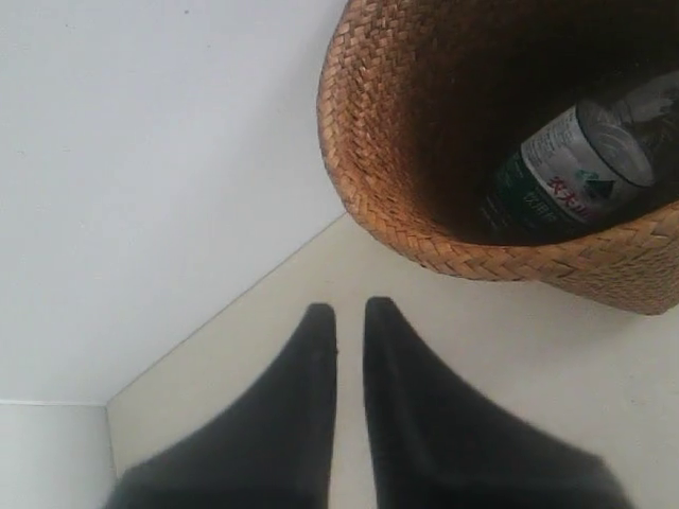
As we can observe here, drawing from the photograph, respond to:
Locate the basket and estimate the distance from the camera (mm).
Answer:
(372, 159), 348 mm

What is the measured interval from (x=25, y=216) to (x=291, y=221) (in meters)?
0.245

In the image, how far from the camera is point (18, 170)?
0.396 m

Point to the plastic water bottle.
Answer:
(562,176)

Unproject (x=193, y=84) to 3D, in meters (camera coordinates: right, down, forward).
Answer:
(-0.107, -0.109, 0.391)

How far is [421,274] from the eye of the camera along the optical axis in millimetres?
524

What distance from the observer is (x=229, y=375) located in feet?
2.049

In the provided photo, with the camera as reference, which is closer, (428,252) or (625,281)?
(428,252)

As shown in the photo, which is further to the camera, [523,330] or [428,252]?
[523,330]

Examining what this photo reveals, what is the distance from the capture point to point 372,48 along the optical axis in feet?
1.192

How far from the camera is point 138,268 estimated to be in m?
0.539

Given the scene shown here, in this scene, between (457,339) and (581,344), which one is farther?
(457,339)

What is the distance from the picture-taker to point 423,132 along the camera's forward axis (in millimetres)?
413

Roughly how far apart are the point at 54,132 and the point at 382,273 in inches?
12.79

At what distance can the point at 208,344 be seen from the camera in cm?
66.2

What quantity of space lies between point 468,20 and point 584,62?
0.409ft

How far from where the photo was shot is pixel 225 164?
1.534 feet

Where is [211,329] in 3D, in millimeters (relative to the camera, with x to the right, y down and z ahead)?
(-160, 126, 668)

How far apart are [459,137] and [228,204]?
226 mm
